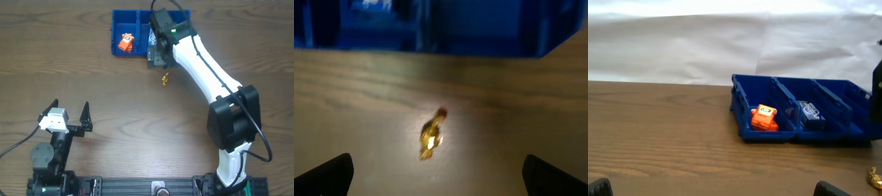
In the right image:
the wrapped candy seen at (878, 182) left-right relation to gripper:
Right
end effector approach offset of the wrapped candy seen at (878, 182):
19cm
